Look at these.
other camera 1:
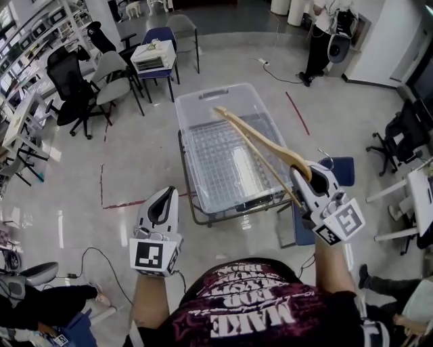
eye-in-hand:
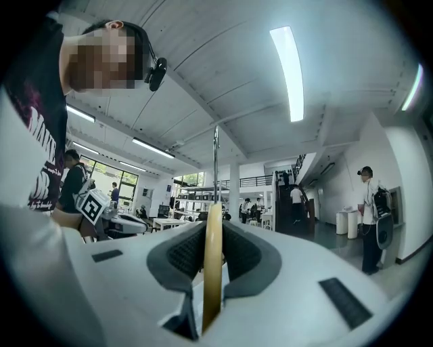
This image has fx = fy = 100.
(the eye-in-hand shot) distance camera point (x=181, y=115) 5.8ft.
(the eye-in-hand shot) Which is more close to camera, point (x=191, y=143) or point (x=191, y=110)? Point (x=191, y=110).
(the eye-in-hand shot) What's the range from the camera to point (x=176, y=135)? 7.8ft.
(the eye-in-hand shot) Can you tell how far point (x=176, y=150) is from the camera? 10.1ft.
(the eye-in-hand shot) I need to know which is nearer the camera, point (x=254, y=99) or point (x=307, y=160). Point (x=254, y=99).
